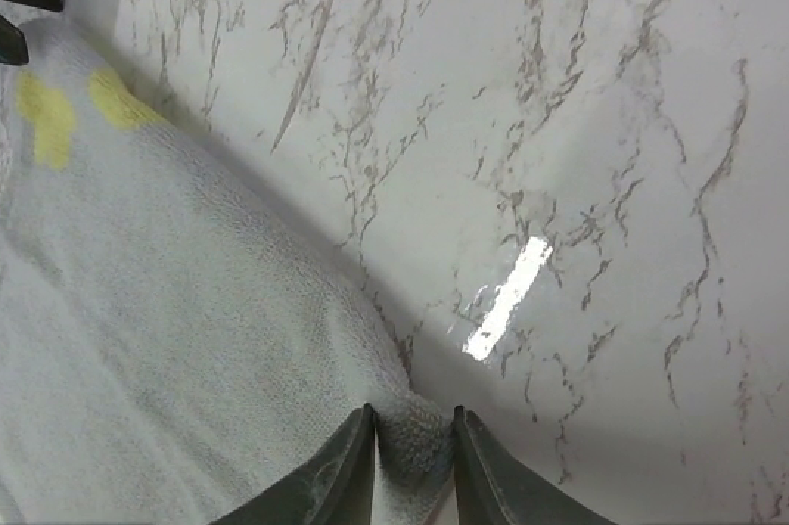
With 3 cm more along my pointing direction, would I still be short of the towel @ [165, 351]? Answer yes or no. yes
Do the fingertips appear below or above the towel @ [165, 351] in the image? below
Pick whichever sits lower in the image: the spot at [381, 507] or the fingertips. the spot at [381, 507]
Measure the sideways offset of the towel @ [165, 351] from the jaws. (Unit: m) left by 0.090 m
